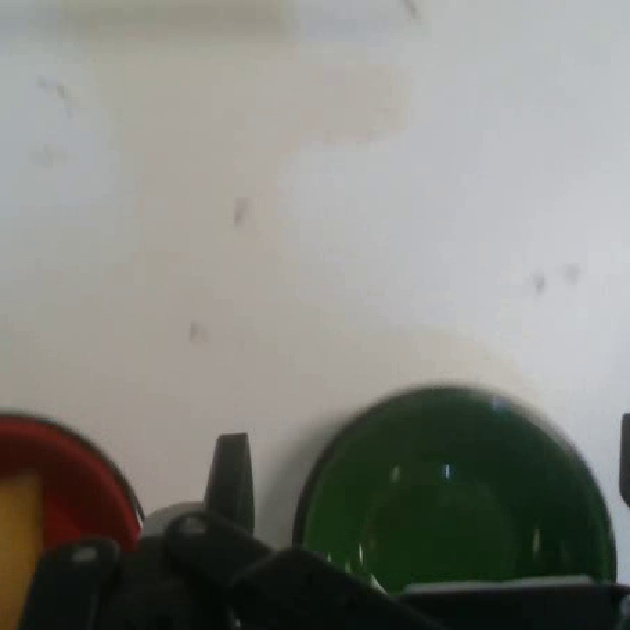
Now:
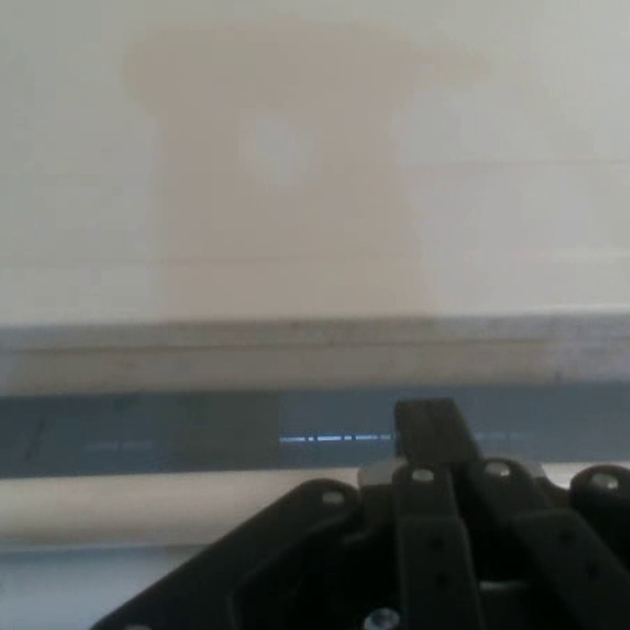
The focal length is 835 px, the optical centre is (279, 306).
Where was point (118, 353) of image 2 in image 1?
out of view
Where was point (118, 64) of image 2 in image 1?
out of view
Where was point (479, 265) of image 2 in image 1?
out of view
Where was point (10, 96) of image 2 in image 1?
out of view
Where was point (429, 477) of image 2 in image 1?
moved
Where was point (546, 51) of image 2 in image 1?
out of view
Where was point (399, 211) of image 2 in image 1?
out of view
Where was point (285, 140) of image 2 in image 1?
out of view
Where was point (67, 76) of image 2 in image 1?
out of view
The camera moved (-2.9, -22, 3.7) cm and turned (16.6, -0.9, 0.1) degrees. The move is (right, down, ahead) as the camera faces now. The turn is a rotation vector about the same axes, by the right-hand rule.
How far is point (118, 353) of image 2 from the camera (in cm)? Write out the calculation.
Match in image 1: out of view, so can't triangulate
Depth by eye ≈ 26.6 cm
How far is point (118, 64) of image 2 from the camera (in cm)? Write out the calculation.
Match in image 1: out of view, so can't triangulate
Depth by eye ≈ 29.5 cm
